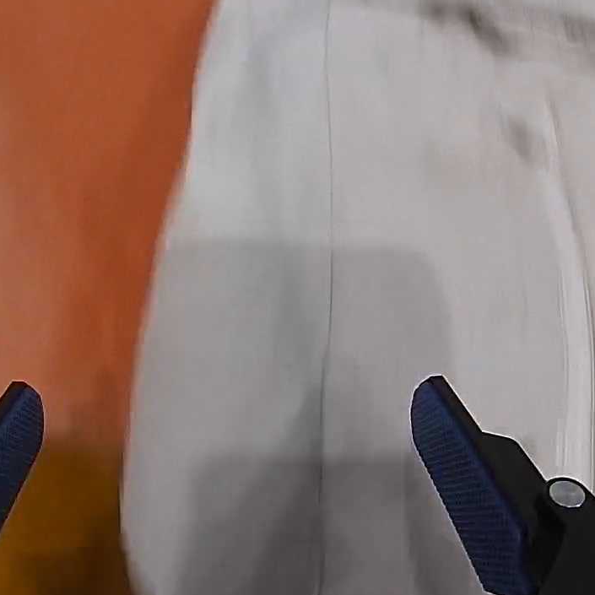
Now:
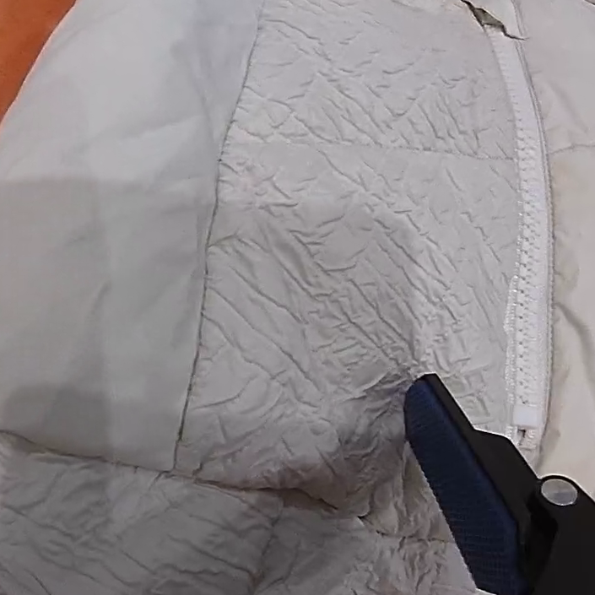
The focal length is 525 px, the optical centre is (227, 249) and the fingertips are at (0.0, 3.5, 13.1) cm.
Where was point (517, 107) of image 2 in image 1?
[558, 257]
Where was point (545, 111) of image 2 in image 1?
[584, 249]
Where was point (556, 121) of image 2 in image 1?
out of view
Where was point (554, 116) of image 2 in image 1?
[593, 244]
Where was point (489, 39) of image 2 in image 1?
[531, 180]
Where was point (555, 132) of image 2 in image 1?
[594, 269]
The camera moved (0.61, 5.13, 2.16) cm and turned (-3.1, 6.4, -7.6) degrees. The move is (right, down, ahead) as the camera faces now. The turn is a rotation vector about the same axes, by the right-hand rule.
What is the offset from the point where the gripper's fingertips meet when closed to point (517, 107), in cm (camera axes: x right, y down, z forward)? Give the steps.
In image 1: (558, 257)
Lens distortion: too large to triangulate
Depth ≈ 16.0 cm
Right of the camera ≈ 10.2 cm
Down from the camera ≈ -5.0 cm
From the fingertips = (right, down, depth) − fingertips = (10.2, -5.0, 16.0) − (0.0, 3.5, 13.1) = (10.2, -8.5, 2.9) cm
Between the fingers? no
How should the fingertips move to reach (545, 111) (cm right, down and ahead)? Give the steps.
In image 1: (584, 249)
Lens distortion: too large to triangulate
Depth ≈ 16.5 cm
Right of the camera ≈ 11.9 cm
Down from the camera ≈ -5.1 cm
From the fingertips = (right, down, depth) − fingertips = (11.9, -5.1, 16.5) − (0.0, 3.5, 13.1) = (11.9, -8.6, 3.4) cm
Between the fingers? no
